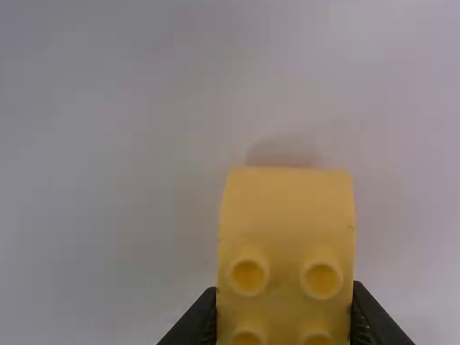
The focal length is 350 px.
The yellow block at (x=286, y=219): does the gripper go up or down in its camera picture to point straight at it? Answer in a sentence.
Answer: To be aimed dead at the yellow block at (x=286, y=219), I should move in my camera view up.
